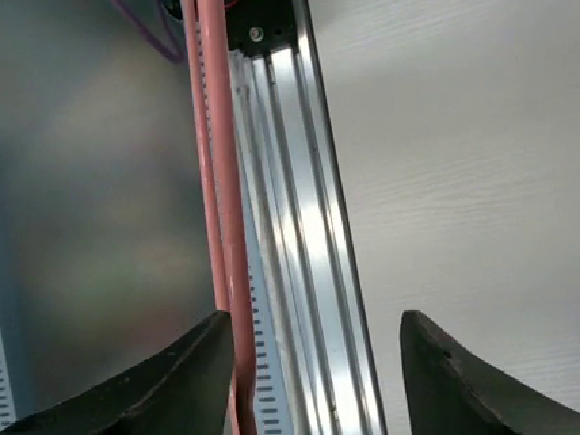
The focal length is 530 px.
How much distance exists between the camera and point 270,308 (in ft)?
1.690

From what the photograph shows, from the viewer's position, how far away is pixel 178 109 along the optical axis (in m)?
0.564

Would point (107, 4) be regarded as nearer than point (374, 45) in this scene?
No

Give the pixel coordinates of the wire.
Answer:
(221, 122)

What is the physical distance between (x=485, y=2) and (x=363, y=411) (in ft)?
1.216

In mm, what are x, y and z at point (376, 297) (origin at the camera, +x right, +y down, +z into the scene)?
(78, 72, 473)

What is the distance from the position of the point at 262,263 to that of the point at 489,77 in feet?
0.867

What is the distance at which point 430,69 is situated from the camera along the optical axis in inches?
17.88

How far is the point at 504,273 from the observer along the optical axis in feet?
1.396

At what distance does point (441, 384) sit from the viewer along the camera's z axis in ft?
0.293

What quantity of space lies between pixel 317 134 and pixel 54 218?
34.0cm

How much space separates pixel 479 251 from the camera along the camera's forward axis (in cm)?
43.5

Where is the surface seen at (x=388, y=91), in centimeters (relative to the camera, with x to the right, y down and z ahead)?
(8.7, -11.1, 47.0)

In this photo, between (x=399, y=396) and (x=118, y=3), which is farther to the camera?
(x=118, y=3)

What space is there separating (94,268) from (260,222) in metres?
0.221

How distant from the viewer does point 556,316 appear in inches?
16.07

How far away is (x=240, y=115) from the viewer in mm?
529

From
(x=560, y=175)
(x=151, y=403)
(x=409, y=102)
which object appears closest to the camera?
(x=151, y=403)
